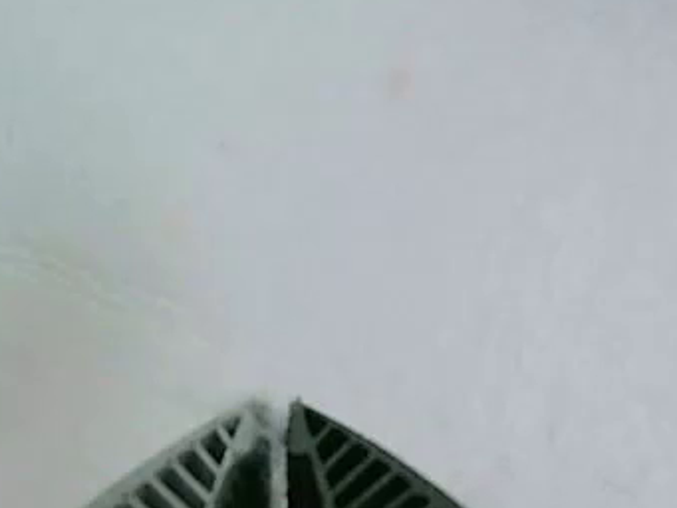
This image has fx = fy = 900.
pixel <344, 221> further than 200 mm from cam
Yes
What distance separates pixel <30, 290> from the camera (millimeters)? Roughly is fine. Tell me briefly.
Estimated at 367 mm.
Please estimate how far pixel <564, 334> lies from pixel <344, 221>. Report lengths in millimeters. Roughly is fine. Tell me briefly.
Somewhere around 97 mm.
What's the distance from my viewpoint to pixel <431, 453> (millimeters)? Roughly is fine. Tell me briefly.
330 mm or so.
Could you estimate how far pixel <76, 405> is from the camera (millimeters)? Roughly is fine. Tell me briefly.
Depth: 346 mm.
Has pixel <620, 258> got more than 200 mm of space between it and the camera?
Yes
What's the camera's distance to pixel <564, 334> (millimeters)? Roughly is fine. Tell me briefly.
Estimated at 346 mm.
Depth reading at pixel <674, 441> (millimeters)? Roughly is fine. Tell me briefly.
328 mm.
